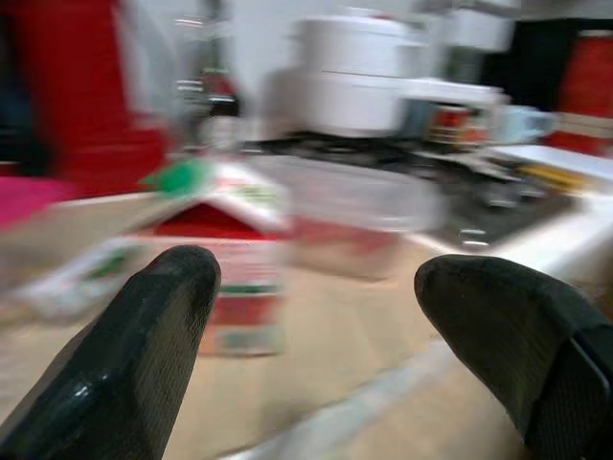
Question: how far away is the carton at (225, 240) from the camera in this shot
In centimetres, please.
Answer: 18.3

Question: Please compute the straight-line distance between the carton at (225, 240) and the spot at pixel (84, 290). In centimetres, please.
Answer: 9.6

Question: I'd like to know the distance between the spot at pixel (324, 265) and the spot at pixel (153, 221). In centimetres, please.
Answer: 14.4

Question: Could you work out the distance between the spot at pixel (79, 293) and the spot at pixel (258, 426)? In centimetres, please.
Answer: 12.3

